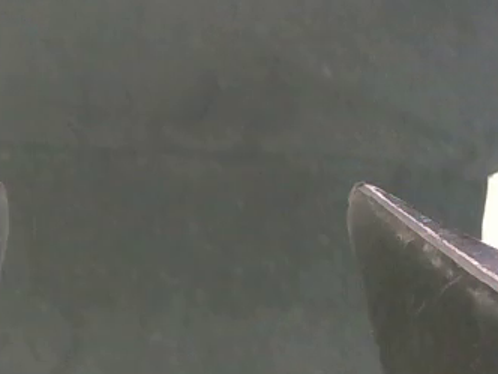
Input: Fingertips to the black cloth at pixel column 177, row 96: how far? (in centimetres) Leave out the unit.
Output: 14.6
